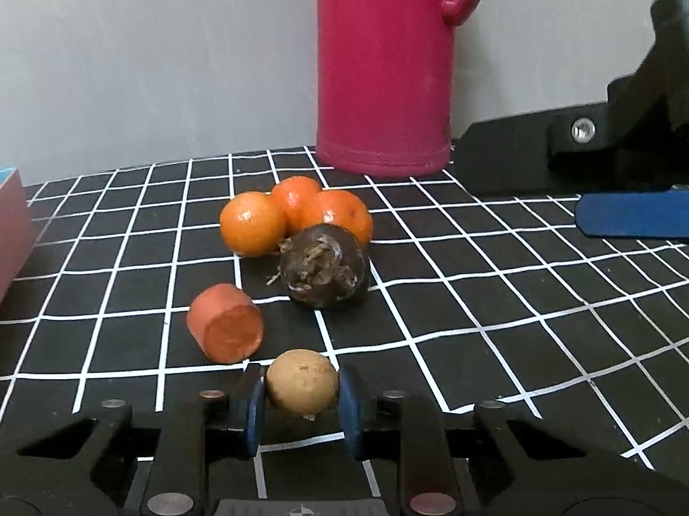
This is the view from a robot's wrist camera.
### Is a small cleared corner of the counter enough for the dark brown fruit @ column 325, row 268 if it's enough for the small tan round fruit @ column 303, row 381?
No

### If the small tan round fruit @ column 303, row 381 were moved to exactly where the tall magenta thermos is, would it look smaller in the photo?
Yes

